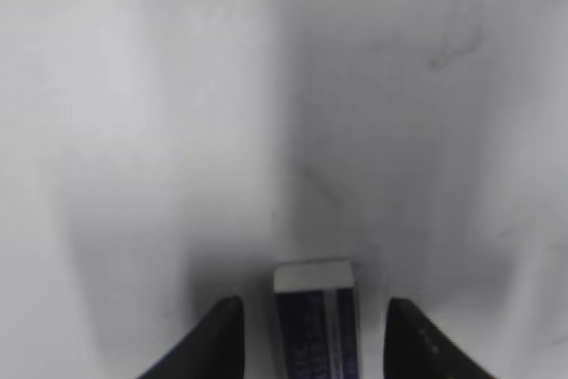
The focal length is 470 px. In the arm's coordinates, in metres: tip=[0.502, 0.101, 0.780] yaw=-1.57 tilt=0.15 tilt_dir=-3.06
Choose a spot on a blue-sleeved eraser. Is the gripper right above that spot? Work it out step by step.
Blue-sleeved eraser: at (319, 338)
Going straight down, the gripper lands at: (312, 330)
Gap right in the picture ≈ 0.002 m
Gap up in the picture ≈ 0.001 m
Picture right, in the arm's axes = (cos(yaw), sin(yaw)) = (cos(-1.57), sin(-1.57)) = (0.001, -1.000)
Picture up, in the arm's axes = (-sin(yaw), cos(yaw)) = (1.000, 0.001)
Move = gap right · picture right + gap up · picture up = 0.002 · (0.001, -1.000) + 0.001 · (1.000, 0.001) = (0.001, -0.002) m
Target = tip + move = (0.502, 0.101) + (0.001, -0.002) = (0.503, 0.099) m
Length of the move = √(0.001² + (-0.002)²) = 0.002 m
Lined up (within 0.02 m)? 0.002 < 0.02, so yes
